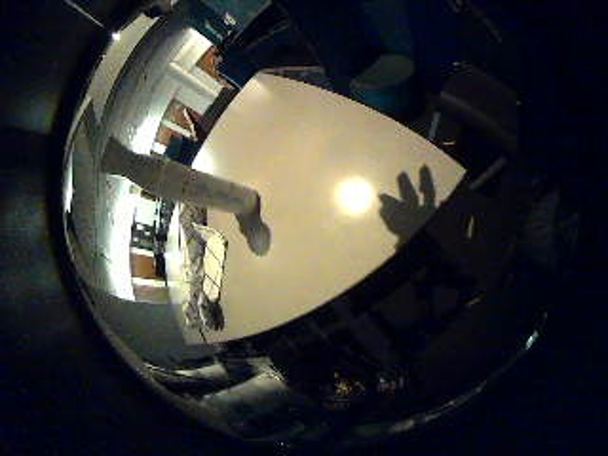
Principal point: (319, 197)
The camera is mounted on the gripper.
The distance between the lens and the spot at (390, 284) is 72 cm.
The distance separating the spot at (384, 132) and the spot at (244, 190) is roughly 23 cm.
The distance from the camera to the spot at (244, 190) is 22 cm.
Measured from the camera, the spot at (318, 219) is 18 cm away.
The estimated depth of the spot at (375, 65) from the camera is 80 cm.
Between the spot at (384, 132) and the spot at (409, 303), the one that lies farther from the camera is the spot at (409, 303).
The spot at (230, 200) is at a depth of 20 cm.
